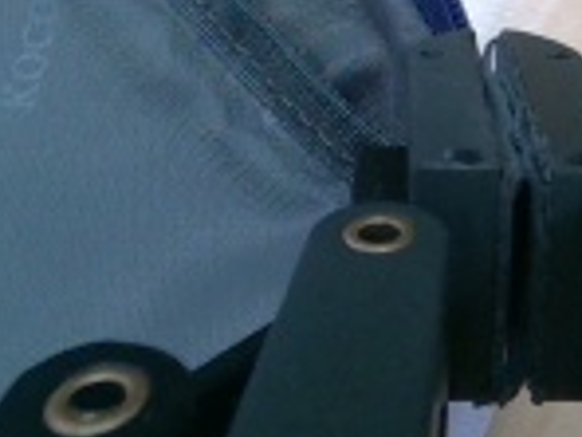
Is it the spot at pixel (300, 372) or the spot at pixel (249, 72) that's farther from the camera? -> The spot at pixel (249, 72)
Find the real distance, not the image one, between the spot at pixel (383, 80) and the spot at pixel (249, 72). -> 2.4 cm
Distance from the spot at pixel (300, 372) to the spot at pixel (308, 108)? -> 8.6 cm
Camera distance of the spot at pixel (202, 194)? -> 14.0 cm
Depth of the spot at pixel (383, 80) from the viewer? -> 14.0 cm
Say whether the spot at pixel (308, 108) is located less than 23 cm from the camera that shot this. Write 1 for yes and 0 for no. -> 1
